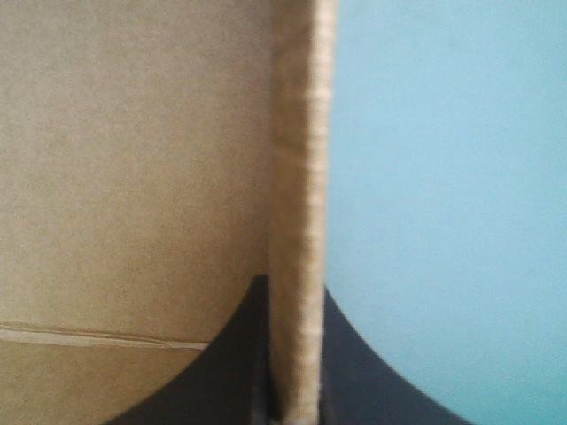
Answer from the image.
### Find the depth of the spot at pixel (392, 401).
6.6cm.

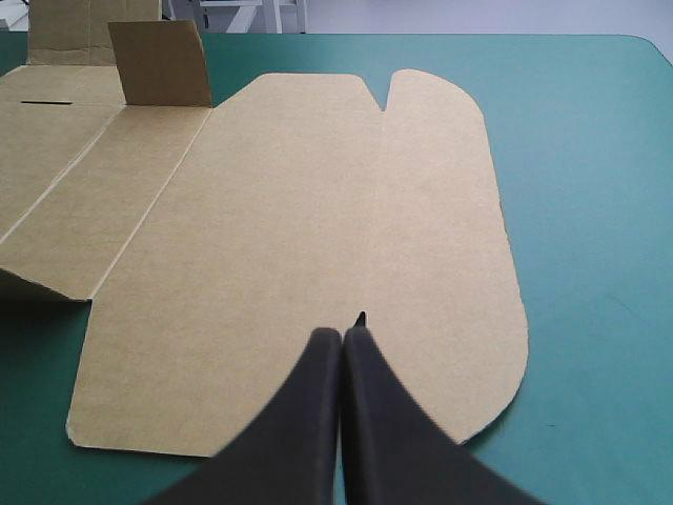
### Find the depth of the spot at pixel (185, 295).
33.5cm.

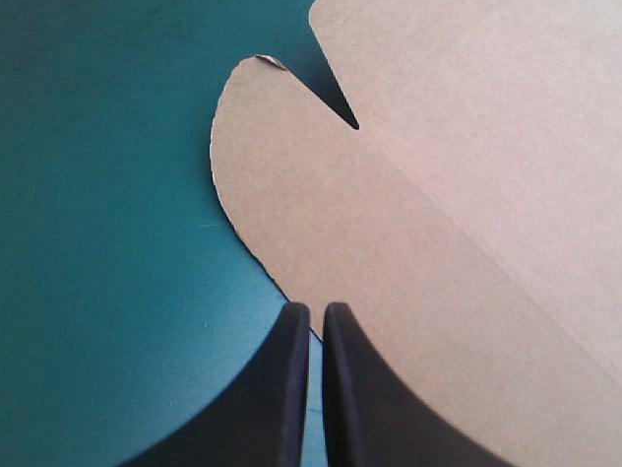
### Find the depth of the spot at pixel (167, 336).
26.6cm.

